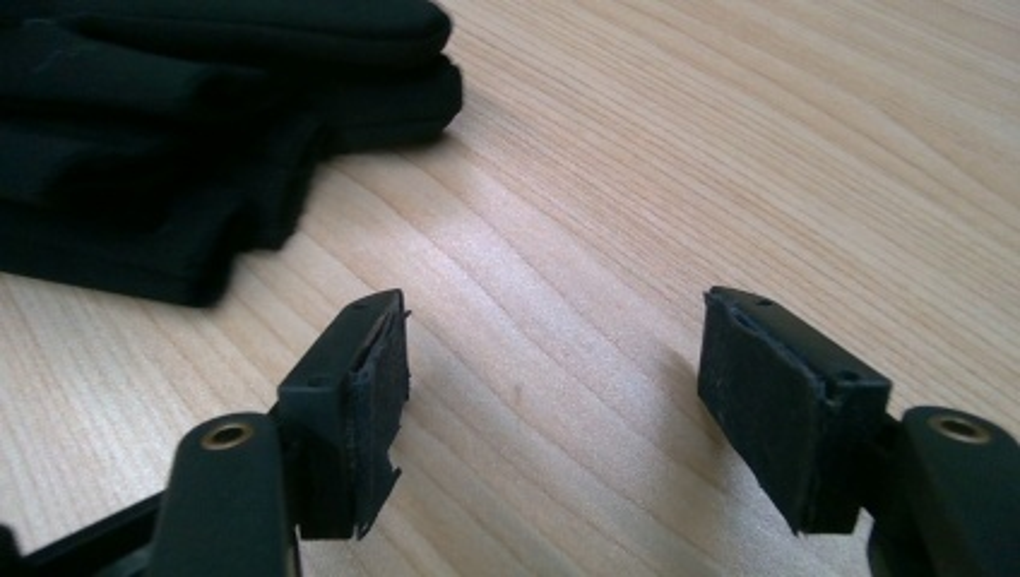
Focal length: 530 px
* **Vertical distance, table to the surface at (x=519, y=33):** 0.0in
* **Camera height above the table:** 4.1in
